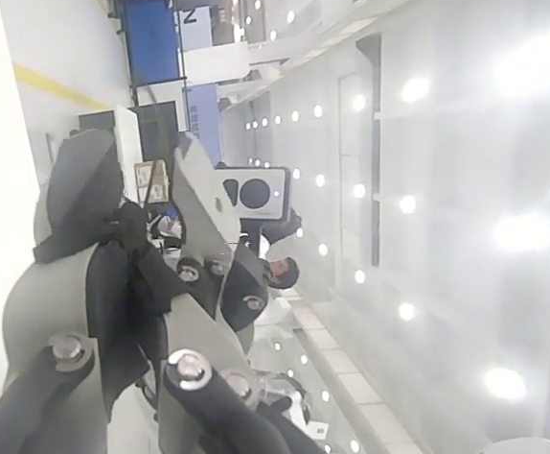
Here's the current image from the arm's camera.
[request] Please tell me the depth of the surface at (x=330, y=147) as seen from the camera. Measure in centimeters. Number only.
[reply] 716.1
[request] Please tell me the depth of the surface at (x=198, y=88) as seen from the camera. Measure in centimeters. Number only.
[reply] 650.5
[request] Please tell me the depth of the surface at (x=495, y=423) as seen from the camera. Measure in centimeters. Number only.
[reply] 509.1
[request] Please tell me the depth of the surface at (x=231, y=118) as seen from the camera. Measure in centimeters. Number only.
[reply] 736.2
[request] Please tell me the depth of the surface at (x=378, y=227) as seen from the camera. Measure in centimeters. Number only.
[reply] 643.6
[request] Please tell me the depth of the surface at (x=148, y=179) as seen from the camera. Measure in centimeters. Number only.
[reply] 233.5
